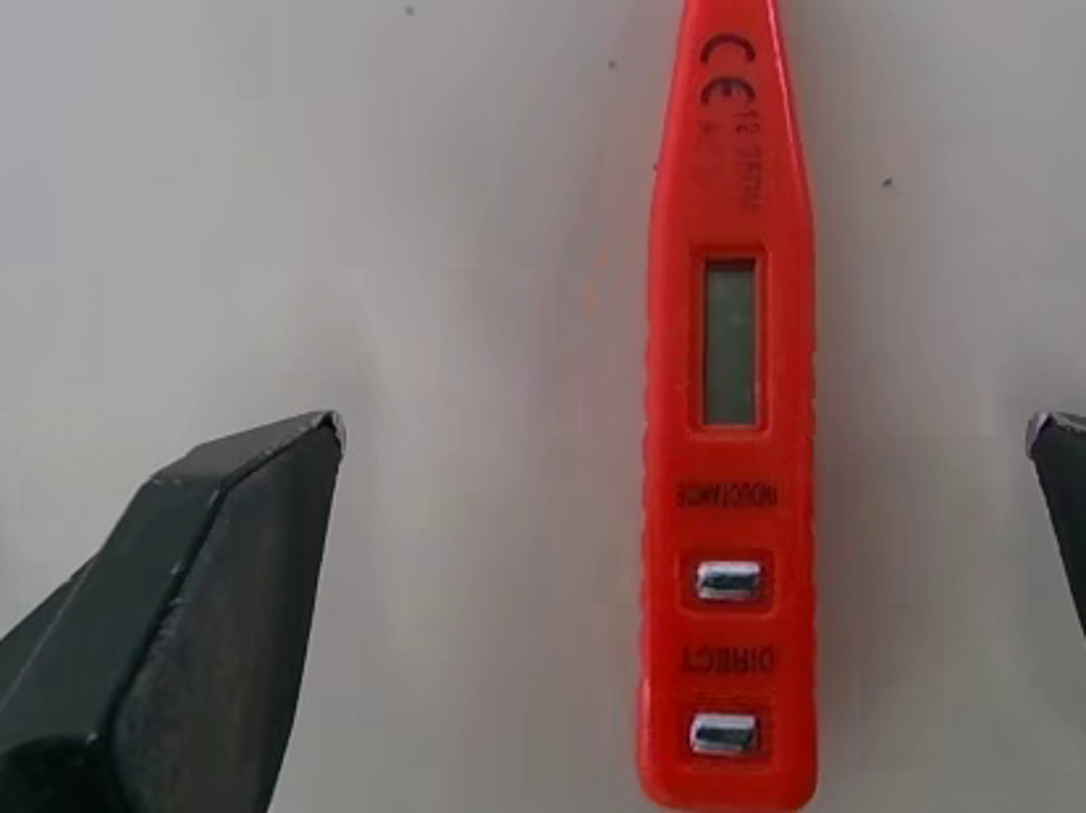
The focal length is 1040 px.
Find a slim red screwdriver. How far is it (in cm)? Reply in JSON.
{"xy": [733, 344], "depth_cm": 10.1}
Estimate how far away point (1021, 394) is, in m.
0.11
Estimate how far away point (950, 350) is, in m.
0.11
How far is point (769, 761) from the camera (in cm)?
9.8
